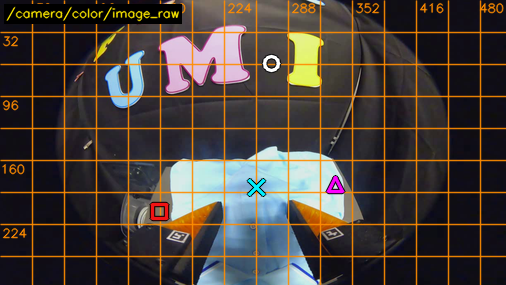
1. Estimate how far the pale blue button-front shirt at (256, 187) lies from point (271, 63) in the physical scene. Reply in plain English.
That's roughly 48.9 centimetres.
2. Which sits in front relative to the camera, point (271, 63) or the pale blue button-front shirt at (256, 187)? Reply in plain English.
Looks like the pale blue button-front shirt at (256, 187).
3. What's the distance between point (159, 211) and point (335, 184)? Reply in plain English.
Best guess: 31.4 centimetres.
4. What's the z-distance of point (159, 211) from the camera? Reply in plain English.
Approximately 16.8 centimetres.
